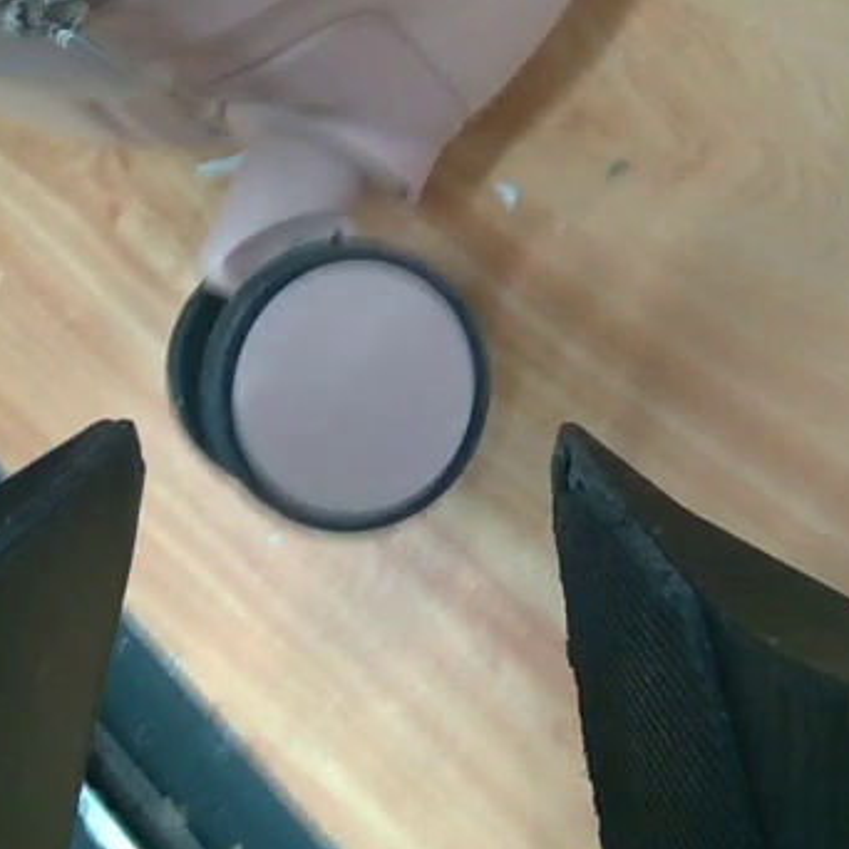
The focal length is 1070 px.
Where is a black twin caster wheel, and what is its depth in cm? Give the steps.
Location: (323, 363)
Opposite edges: (199, 448), (475, 329)
Size in pixels = sqrt((475 - 199)**2 + (448 - 329)**2) = 301 px
Real size ~ 5.5 cm
Depth = focal length * real size / size in pixels = 1070 * 5.5 / 301 = 19.6 cm
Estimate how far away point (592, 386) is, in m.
0.228
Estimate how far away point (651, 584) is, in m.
0.089
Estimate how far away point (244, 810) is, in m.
0.241
